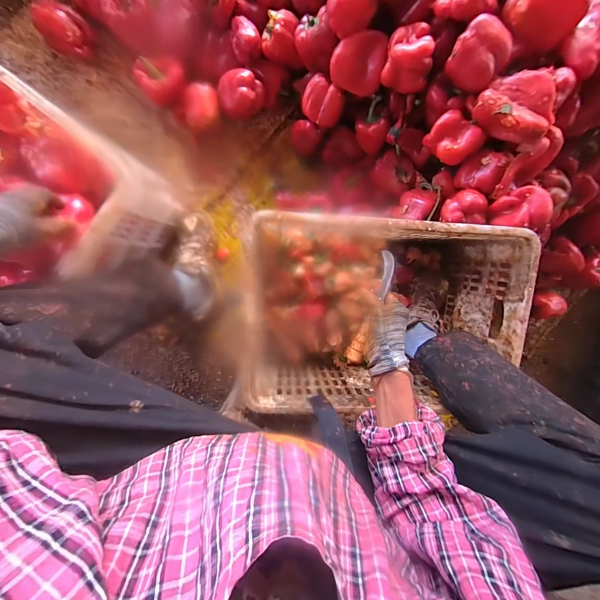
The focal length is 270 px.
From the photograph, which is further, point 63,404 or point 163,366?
point 163,366

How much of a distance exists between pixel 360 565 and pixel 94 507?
0.192 m

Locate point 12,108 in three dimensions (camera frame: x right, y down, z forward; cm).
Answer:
(-44.3, -29.6, 42.4)

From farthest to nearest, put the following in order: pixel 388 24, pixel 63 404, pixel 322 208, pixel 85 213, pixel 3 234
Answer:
pixel 322 208
pixel 388 24
pixel 85 213
pixel 3 234
pixel 63 404

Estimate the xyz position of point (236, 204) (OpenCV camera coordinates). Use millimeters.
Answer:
(-152, -230, 660)

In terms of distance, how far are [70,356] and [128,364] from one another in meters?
0.476

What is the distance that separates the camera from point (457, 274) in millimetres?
621

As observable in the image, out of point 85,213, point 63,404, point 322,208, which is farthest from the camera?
point 322,208

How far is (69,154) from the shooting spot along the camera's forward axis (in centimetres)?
42.5

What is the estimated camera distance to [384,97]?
1.803 feet

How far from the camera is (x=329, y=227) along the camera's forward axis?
1.619 feet

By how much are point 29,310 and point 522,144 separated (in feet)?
2.425

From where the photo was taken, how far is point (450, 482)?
1.029 feet

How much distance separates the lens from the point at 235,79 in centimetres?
54.7

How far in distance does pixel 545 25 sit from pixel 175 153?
0.683 meters

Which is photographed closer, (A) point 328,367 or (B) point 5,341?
(B) point 5,341

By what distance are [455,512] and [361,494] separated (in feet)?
0.402

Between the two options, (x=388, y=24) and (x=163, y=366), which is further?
(x=163, y=366)

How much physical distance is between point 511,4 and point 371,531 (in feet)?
2.372

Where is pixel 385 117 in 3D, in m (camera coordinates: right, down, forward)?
(0.170, -0.362, 0.544)

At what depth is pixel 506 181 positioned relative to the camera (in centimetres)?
48.0

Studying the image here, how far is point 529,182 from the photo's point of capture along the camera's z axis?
1.615ft

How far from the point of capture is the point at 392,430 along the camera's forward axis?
1.098 ft
